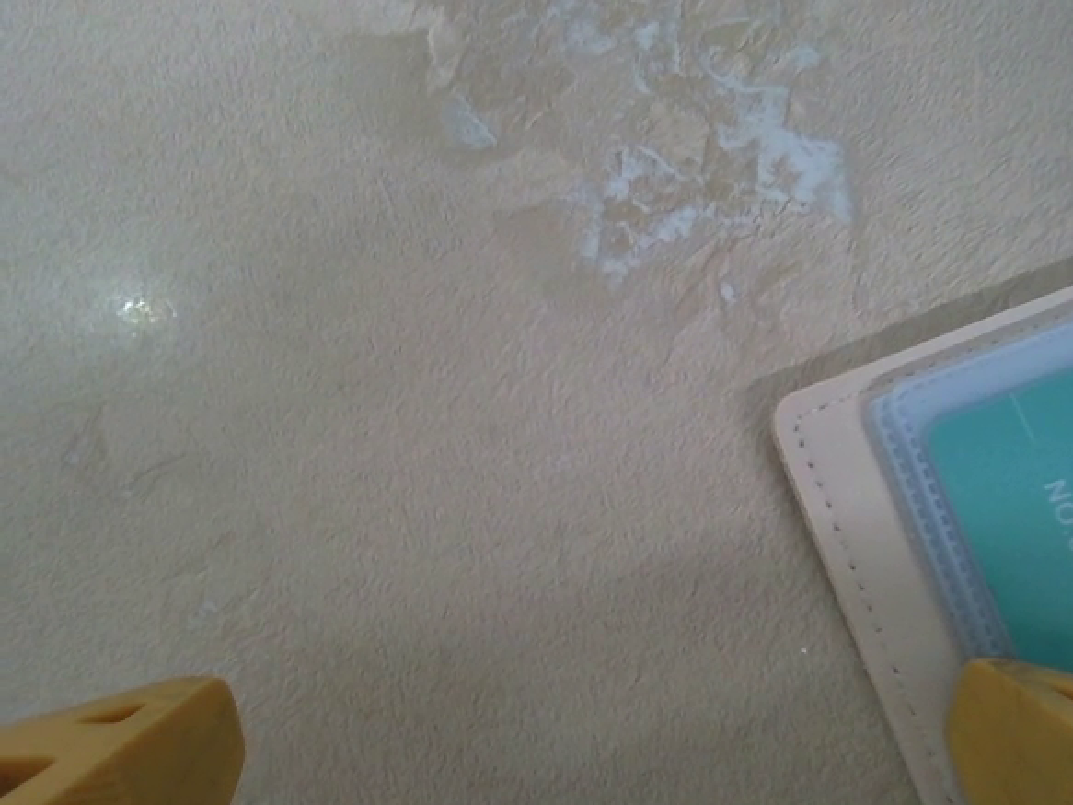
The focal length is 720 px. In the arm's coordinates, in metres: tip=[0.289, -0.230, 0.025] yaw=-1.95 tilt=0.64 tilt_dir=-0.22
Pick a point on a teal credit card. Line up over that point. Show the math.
Teal credit card: at (1057, 470)
Where the gripper would land: (595, 686)
Gap right in the image ≈ 0.061 m
Gap up in the image ≈ 0.030 m
Image right, in the arm's axes = (cos(yaw), sin(yaw)) = (cos(-1.95), sin(-1.95)) = (-0.370, -0.929)
Image up, in the arm's axes = (-sin(yaw), cos(yaw)) = (0.929, -0.370)
Move = gap right × image right + gap up × image up = 0.061 × (-0.370, -0.929) + 0.030 × (0.929, -0.370) = (0.005, -0.068) m
Goal = tip + move = (0.289, -0.230) + (0.005, -0.068) = (0.294, -0.298) m
Distance to move = √(0.005² + (-0.068)²) = 0.068 m
Lined up before the move (within 0.02 m)? 0.068 ≥ 0.02, so no
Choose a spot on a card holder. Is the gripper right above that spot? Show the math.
Card holder: at (853, 431)
Where the gripper would land: (595, 686)
Gap right in the image ≈ 0.038 m
Gap up in the image ≈ 0.037 m
Image right, in the arm's axes = (cos(yaw), sin(yaw)) = (cos(-1.95), sin(-1.95)) = (-0.370, -0.929)
Image up, in the arm's axes = (-sin(yaw), cos(yaw)) = (0.929, -0.370)
Move = gap right × image right + gap up × image up = 0.038 × (-0.370, -0.929) + 0.037 × (0.929, -0.370) = (0.020, -0.049) m
Goal = tip + move = (0.289, -0.230) + (0.020, -0.049) = (0.309, -0.279) m
Distance to move = √(0.020² + (-0.049)²) = 0.053 m
Lined up (within 0.02 m)? 0.053 ≥ 0.02, so no
